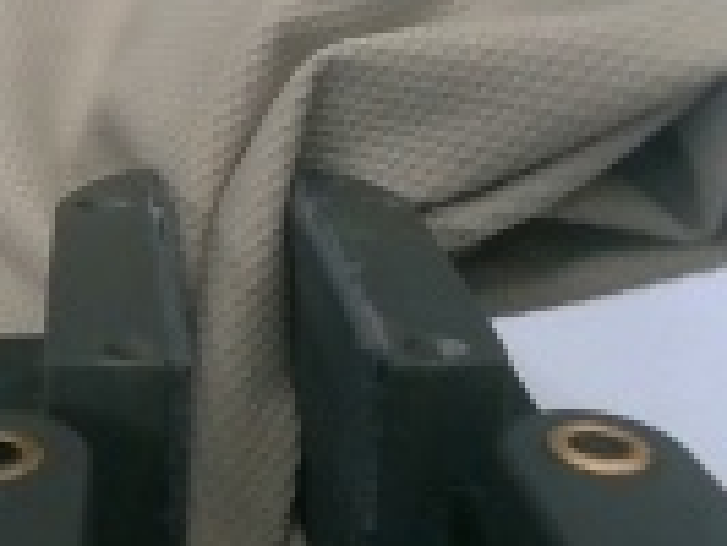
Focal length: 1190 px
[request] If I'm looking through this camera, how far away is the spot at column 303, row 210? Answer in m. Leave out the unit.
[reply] 0.096
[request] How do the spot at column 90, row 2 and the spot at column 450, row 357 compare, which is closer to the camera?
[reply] spot at column 450, row 357
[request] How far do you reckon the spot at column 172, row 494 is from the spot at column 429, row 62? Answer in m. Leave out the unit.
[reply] 0.041
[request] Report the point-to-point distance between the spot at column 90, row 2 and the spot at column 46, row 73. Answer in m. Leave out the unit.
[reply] 0.008
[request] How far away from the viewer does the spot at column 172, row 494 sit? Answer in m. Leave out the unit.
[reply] 0.078
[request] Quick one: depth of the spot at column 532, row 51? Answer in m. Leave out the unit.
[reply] 0.098
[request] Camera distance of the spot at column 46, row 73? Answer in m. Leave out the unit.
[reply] 0.111
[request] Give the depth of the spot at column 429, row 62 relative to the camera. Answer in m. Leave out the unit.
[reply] 0.098
